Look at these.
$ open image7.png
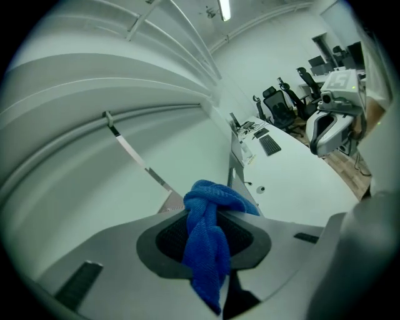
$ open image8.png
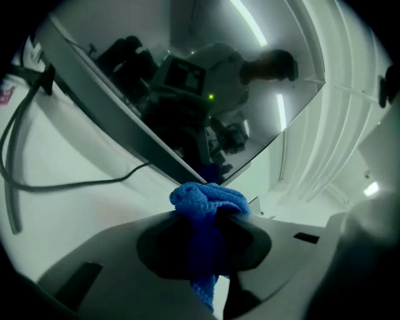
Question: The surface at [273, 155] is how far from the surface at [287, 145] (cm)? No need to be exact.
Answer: 27

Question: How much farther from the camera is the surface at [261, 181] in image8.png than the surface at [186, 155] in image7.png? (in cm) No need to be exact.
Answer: 33

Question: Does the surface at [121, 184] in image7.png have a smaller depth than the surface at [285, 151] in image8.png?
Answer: yes

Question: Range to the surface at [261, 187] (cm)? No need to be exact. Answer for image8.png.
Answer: 125

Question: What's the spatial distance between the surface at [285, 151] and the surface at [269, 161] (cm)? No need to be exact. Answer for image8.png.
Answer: 34

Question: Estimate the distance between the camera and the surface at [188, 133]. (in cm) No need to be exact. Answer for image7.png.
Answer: 100

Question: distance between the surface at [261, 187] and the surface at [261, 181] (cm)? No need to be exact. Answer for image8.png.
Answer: 19

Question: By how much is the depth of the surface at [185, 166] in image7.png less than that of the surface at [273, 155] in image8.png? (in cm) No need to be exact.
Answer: 22

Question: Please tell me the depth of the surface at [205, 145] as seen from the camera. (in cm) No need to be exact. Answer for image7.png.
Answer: 115

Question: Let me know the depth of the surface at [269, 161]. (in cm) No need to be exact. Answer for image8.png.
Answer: 98

